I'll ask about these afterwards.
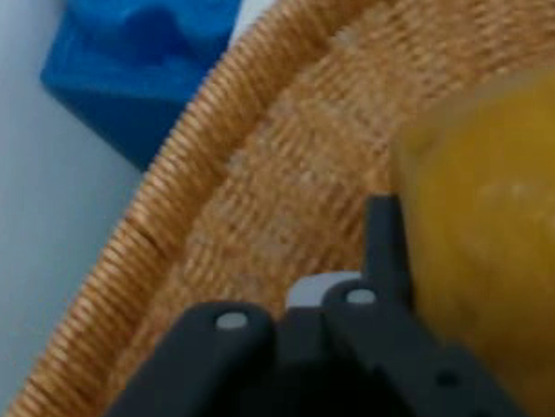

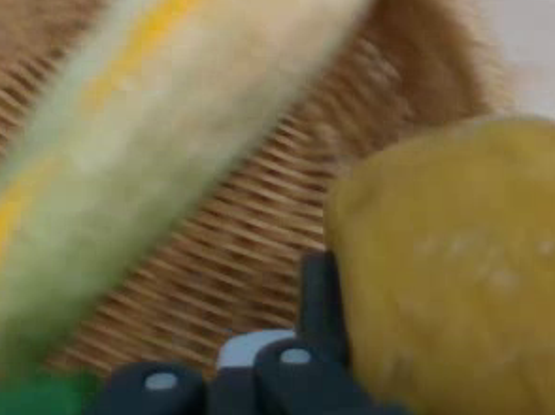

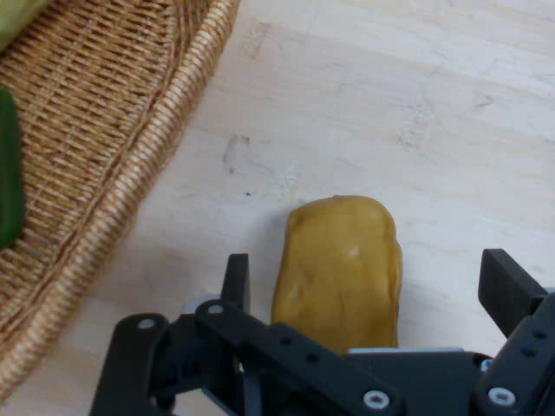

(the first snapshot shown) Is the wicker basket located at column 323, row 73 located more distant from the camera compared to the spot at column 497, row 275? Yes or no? yes
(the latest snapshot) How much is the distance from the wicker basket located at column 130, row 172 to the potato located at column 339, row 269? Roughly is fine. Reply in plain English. approx 9 cm
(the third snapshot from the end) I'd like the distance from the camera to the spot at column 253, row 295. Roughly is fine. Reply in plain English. The spot at column 253, row 295 sits about 32 cm away.
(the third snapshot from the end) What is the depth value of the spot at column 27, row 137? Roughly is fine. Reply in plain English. Depth: 55 cm.
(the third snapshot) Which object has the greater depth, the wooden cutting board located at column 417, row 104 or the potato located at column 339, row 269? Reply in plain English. It's the wooden cutting board.
